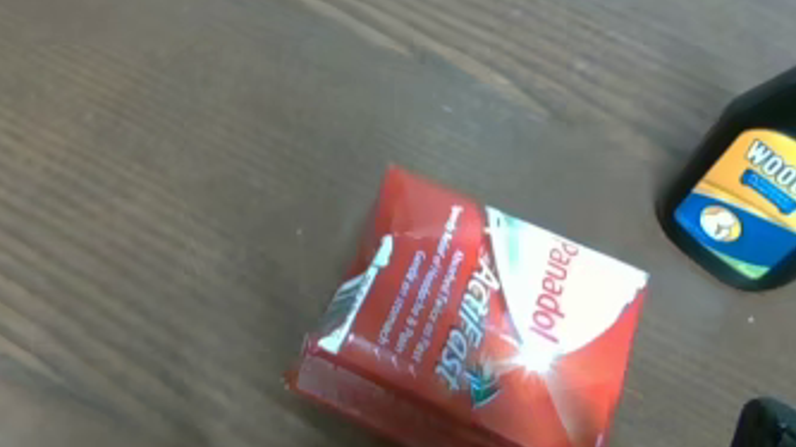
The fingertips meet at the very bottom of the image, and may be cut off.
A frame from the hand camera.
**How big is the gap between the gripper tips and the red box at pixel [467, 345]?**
About 11.4 centimeters.

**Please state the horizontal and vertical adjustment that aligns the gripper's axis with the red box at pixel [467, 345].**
3.3 centimeters to the right; 5.9 centimeters down.

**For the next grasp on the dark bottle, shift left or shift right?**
Right.

